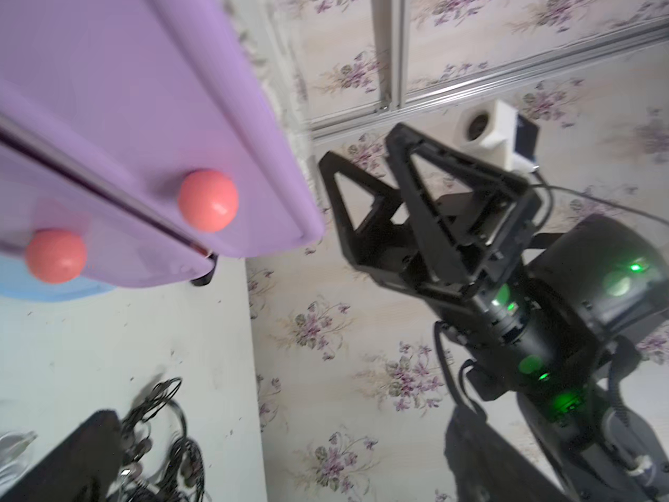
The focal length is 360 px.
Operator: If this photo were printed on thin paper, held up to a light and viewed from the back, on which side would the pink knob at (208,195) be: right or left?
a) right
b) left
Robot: a
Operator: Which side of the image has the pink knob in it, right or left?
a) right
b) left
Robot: b
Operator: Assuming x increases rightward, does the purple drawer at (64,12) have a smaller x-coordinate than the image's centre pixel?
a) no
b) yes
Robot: b
